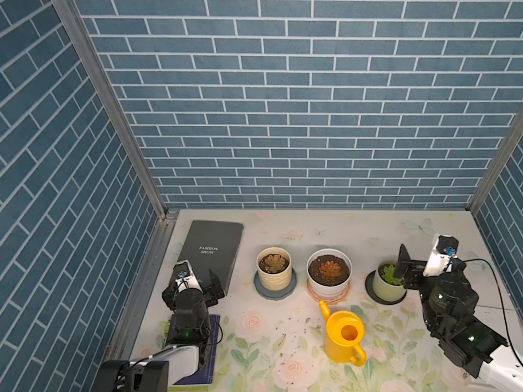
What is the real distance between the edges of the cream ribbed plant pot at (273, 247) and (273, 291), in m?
0.134
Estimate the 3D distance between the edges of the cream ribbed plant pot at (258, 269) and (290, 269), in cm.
10.0
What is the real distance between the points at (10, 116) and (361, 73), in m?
0.791
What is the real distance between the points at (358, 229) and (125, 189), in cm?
78.5
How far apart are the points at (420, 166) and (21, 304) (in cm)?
113.7
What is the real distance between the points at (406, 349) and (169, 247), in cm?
82.3
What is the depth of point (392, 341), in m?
0.911
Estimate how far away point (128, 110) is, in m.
0.965
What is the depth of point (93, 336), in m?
0.871
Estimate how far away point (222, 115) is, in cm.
97.8
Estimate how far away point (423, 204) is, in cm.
126.8
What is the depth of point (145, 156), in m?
1.091
